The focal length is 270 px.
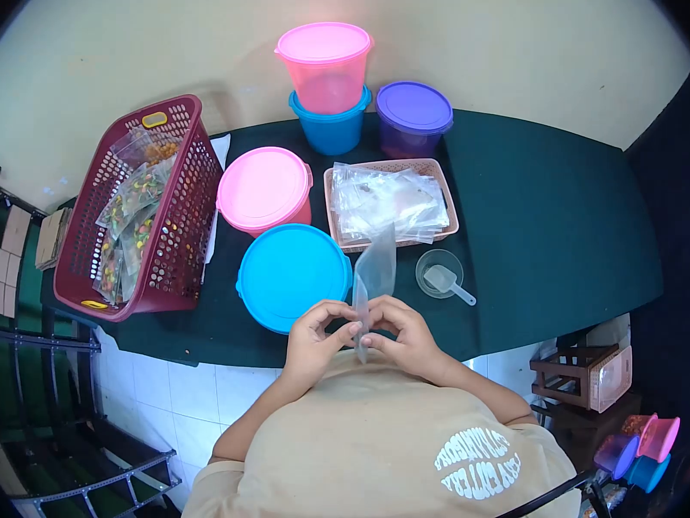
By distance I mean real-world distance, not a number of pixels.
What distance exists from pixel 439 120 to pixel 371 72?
0.272m

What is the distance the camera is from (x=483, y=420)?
203mm

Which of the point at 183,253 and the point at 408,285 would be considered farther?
the point at 408,285

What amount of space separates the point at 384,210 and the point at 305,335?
43.7 centimetres

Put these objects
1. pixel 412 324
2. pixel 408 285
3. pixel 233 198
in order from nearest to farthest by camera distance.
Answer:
pixel 412 324, pixel 233 198, pixel 408 285

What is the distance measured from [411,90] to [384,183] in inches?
11.22

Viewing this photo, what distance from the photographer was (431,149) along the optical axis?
0.698m

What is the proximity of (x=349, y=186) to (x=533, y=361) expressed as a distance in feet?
5.025

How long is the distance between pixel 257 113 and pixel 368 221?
59.9 cm

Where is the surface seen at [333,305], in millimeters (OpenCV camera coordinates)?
(-15, 57, 327)

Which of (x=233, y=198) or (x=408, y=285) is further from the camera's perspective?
(x=408, y=285)

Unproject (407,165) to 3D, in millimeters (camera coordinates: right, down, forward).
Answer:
(177, -263, 701)

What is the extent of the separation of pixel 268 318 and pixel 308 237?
170 millimetres

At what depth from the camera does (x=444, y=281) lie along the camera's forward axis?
2.150 feet

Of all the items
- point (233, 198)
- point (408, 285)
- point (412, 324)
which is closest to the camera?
point (412, 324)

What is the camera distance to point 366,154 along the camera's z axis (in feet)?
2.874

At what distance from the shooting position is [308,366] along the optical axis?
11.87 inches

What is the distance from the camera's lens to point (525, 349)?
126.2 centimetres

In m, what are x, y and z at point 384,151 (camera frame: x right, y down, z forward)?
(0.118, -0.320, 0.736)

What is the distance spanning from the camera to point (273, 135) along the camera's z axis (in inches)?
37.02

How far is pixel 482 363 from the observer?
130.0 centimetres

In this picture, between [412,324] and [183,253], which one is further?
[183,253]

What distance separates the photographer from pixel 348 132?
2.310ft
